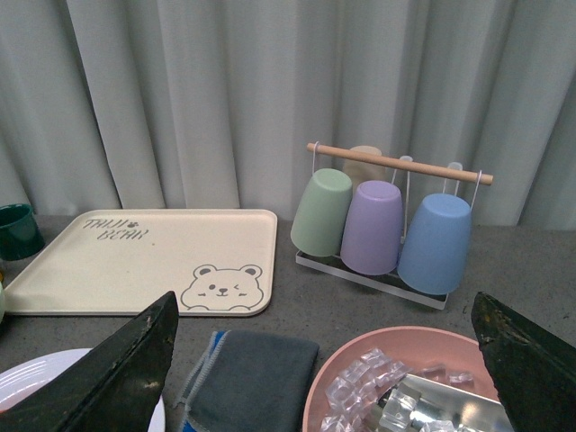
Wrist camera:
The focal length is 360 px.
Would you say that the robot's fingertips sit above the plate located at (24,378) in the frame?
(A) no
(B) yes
B

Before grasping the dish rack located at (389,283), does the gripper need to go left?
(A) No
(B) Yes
A

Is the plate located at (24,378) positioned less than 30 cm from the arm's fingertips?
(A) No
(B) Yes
A

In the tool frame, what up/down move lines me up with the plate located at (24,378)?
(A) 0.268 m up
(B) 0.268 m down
B

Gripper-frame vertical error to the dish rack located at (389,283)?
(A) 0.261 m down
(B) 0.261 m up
A

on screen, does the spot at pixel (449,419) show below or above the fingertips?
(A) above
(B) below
B

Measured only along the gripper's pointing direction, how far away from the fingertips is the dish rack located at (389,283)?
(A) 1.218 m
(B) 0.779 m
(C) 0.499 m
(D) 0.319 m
D

